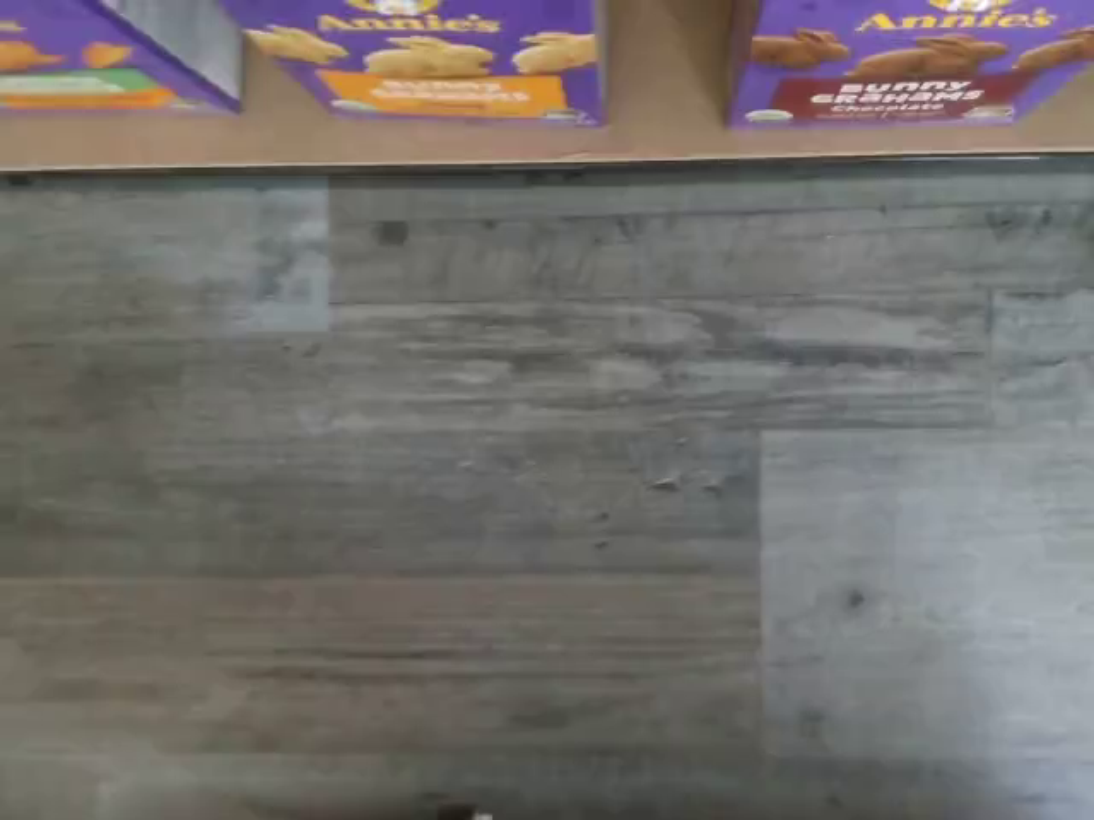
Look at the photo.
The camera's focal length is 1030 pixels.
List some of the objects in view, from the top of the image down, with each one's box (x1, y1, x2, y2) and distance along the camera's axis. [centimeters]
- purple cracker box: [732, 0, 1094, 128]; 40.8 cm
- purple cracker box: [222, 0, 603, 125]; 41.5 cm
- purple cracker box: [0, 0, 243, 113]; 43.1 cm

